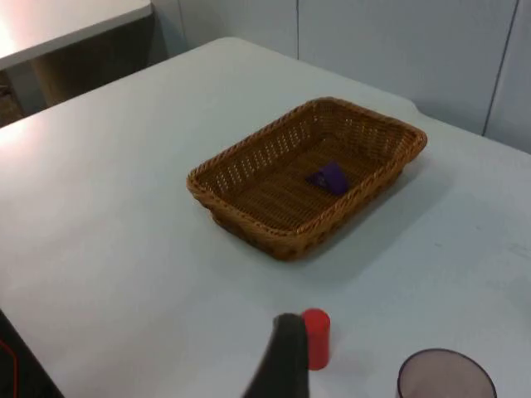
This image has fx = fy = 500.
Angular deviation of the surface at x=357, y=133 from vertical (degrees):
15°
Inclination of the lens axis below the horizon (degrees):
39°
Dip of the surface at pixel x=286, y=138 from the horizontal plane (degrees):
76°
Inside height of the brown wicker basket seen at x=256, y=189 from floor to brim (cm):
6 centimeters
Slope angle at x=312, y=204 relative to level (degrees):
0°
